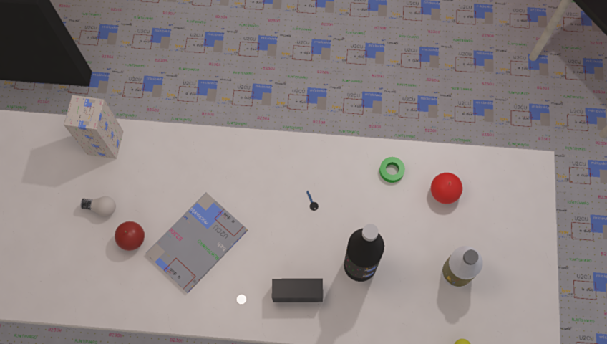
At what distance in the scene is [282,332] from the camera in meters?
1.650

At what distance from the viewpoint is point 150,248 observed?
67.13 inches

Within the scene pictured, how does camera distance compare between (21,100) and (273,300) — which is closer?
(273,300)

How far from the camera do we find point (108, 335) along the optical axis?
7.960 feet

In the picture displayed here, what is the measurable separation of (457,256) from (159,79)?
154.0 centimetres

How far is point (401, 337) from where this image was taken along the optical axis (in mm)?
1645

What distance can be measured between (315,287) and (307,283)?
0.78 inches

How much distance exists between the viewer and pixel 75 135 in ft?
5.499

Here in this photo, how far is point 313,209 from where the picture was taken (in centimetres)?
174.1

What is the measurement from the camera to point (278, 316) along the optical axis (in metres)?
1.662

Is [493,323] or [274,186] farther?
[274,186]

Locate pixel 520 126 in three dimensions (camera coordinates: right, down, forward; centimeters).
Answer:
(77.9, -16.4, 266.3)

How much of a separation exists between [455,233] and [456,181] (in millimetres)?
125

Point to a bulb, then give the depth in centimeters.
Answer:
(99, 205), 170.3 centimeters

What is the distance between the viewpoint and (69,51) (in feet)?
8.177

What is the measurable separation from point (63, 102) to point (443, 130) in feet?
4.550

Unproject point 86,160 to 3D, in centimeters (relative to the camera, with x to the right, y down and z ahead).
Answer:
(-52.6, -2.9, 179.0)

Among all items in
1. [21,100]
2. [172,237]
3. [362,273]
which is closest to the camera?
[362,273]
